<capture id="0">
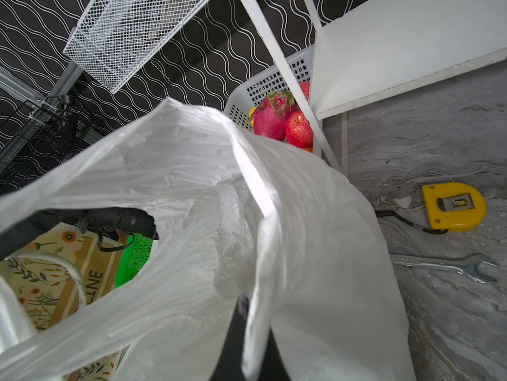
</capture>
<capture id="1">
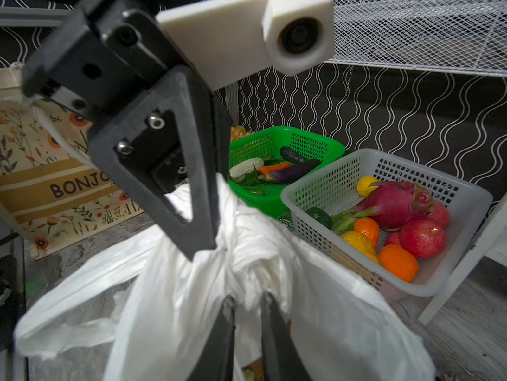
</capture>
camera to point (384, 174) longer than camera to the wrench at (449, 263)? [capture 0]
Yes

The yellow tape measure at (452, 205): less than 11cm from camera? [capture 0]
No

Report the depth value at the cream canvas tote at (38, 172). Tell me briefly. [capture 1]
About 36.6cm.

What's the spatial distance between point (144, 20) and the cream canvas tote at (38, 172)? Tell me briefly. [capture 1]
44.2cm

